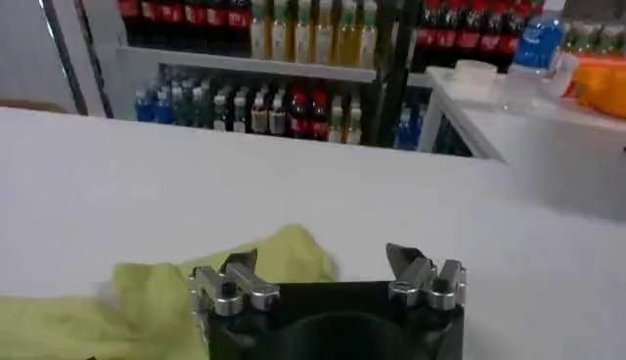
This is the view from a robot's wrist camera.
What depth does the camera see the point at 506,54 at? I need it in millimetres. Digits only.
1053
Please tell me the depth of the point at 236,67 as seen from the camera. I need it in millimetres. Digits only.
1099
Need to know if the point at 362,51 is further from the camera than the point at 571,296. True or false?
true
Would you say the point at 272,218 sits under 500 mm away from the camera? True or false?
true
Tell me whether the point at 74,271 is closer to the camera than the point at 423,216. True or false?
true
